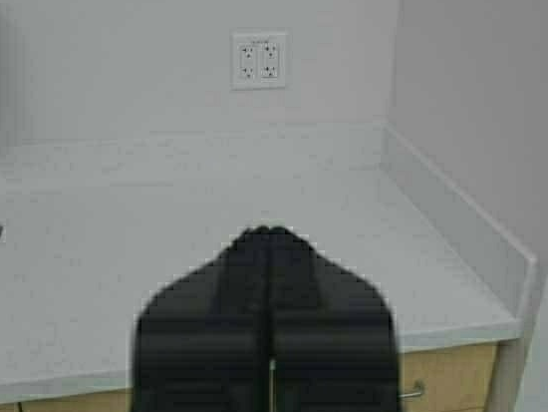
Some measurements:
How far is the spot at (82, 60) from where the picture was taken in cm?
117 cm

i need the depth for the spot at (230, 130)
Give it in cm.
128 cm

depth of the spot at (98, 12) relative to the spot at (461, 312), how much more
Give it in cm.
26 cm

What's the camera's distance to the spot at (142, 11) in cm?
116 cm

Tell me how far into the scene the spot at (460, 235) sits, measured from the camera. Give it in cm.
101 cm

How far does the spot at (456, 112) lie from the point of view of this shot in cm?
102 cm

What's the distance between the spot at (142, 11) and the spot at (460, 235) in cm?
68 cm

